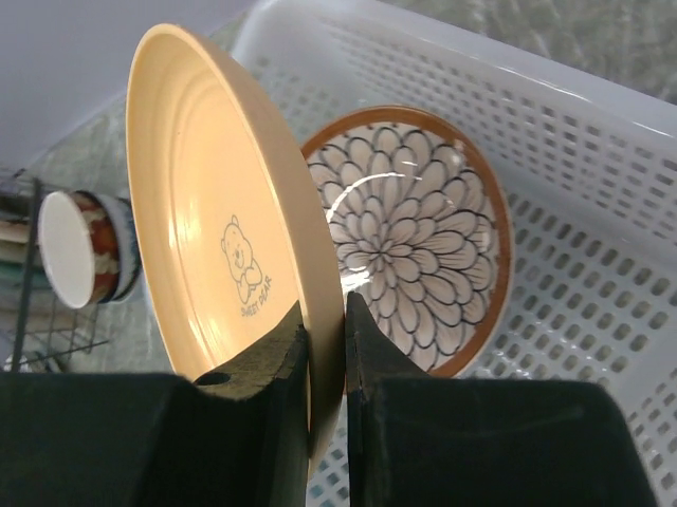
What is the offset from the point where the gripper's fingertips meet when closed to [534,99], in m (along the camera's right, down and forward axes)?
(0.087, -0.084, 0.029)

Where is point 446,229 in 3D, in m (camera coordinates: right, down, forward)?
(0.068, -0.015, 0.280)

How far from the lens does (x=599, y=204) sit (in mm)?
228

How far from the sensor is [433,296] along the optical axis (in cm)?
28.5

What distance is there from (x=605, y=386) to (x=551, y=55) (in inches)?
8.11

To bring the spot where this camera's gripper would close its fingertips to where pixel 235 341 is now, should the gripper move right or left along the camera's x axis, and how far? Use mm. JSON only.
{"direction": "left", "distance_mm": 51}

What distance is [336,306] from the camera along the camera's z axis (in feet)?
0.38

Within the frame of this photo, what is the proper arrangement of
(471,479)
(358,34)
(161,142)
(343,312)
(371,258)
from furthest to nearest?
1. (371,258)
2. (358,34)
3. (161,142)
4. (343,312)
5. (471,479)

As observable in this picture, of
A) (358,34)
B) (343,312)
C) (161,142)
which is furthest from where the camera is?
(358,34)

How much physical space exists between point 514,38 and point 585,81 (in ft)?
0.48

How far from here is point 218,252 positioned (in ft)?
0.69

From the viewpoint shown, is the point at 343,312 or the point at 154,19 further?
the point at 154,19

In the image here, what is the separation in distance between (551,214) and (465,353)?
10.1cm

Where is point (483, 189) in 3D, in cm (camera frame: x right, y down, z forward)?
(8.2, -3.7, 24.8)

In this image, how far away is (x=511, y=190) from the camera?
0.27m

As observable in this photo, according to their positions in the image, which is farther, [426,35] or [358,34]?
[358,34]

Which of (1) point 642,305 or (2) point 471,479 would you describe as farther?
(1) point 642,305

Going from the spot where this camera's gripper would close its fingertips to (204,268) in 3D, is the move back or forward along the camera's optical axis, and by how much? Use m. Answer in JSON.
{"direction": "forward", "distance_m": 0.078}

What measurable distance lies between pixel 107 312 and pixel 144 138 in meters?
0.46

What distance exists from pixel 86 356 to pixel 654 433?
2.263 feet

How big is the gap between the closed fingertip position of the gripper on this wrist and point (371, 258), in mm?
168

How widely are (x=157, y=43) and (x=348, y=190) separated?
187 millimetres

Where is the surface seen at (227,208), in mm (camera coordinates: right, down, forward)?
(-55, -20, 194)

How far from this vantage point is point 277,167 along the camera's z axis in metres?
0.11

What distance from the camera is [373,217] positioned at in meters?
0.32

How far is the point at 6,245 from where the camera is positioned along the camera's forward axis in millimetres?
520

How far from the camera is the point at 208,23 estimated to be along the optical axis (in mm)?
471
